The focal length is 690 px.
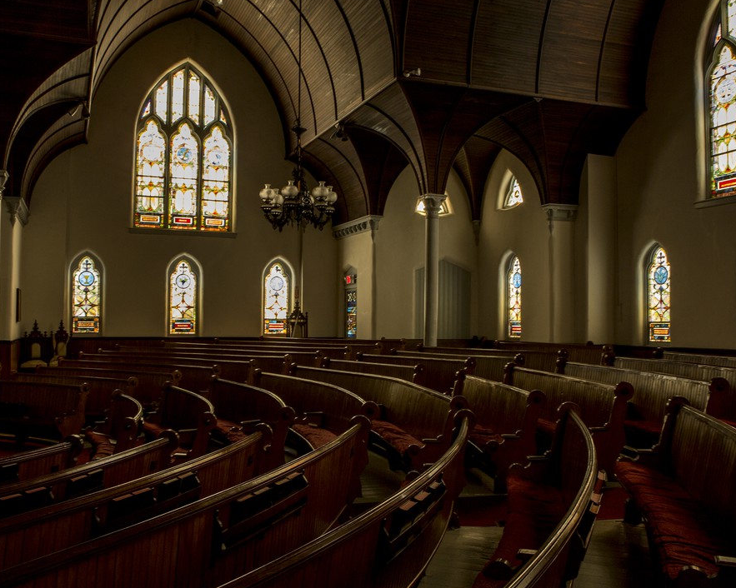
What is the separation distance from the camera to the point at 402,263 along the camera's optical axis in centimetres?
1861

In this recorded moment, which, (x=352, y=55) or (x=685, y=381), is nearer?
(x=685, y=381)

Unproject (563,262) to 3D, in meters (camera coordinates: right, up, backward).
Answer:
(4.39, 0.70, -15.30)

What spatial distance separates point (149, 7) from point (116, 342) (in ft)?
26.1

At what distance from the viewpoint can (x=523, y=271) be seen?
667 inches

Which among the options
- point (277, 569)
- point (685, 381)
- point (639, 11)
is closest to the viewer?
point (277, 569)

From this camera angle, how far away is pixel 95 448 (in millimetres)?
6149

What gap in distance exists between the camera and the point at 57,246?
1718 centimetres

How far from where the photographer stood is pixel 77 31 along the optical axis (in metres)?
9.43

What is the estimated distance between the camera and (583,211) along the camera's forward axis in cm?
1504

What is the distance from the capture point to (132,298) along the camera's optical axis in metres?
17.8

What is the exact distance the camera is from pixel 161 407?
23.2ft

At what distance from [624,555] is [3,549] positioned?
10.2ft

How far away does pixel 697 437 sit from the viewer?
377cm

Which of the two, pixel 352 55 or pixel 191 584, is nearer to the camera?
pixel 191 584

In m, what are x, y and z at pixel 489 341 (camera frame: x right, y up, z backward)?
(3.23, -1.27, -18.18)

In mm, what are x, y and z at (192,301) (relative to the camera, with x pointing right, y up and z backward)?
(-4718, -191, -18562)

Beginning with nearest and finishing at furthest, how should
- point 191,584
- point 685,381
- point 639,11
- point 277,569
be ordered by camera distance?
point 277,569 < point 191,584 < point 685,381 < point 639,11

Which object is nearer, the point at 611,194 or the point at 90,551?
the point at 90,551

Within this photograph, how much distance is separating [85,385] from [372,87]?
26.9ft

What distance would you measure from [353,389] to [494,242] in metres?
12.1

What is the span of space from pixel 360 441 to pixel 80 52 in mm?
8060

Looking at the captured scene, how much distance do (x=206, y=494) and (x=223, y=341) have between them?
1257cm
